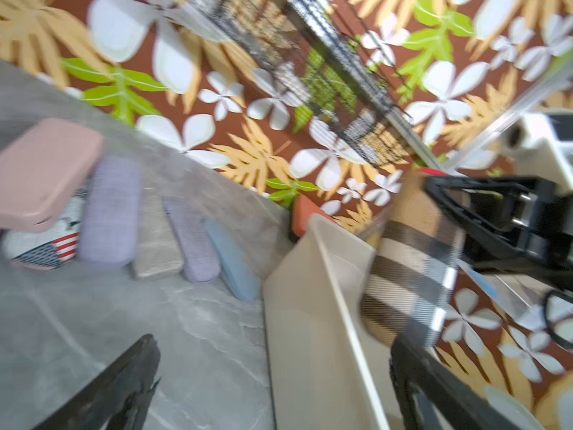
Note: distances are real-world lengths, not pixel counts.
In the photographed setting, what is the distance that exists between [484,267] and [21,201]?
1.453ft

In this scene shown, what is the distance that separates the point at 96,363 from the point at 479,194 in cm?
40.5

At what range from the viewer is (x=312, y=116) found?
0.630m

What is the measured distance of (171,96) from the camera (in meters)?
0.521

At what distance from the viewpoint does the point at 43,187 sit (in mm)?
242

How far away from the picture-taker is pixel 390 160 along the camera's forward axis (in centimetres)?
77.7

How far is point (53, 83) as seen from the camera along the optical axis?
0.452m

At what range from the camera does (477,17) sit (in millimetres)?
559

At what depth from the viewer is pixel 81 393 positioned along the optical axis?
0.063 m

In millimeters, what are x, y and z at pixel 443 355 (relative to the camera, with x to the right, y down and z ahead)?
(434, 363, 695)

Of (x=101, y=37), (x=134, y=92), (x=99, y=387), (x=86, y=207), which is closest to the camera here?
(x=99, y=387)

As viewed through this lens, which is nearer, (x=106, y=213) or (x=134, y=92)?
(x=106, y=213)

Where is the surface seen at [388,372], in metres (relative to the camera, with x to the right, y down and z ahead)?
(0.182, 0.265, 0.446)

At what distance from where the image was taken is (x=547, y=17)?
0.600 metres

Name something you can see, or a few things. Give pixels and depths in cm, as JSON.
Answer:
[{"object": "box", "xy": [303, 316], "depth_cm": 34.8}]

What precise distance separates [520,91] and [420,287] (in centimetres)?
86.3

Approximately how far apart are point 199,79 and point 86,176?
0.320 m

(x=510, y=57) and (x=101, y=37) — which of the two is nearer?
(x=101, y=37)
